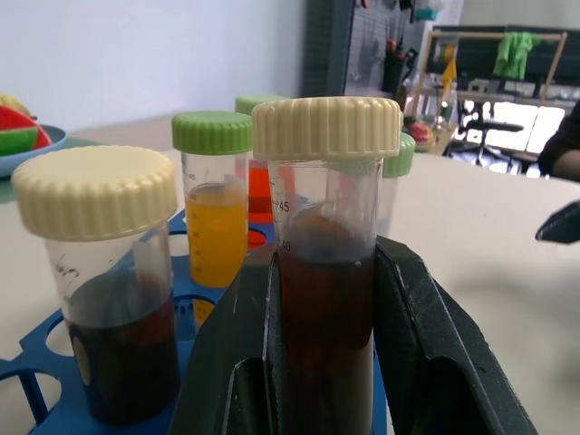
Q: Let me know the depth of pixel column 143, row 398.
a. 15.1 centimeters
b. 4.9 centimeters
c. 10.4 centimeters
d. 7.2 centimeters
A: c.
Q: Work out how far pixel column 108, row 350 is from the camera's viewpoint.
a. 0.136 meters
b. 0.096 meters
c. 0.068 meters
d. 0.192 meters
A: b.
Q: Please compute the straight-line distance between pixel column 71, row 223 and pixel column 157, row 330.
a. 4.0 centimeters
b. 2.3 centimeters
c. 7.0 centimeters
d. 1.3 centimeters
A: a.
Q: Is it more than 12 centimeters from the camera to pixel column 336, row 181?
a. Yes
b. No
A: b.
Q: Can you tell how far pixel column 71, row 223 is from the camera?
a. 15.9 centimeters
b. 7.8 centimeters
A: b.
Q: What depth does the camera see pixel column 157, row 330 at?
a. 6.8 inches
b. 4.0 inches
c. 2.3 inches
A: b.
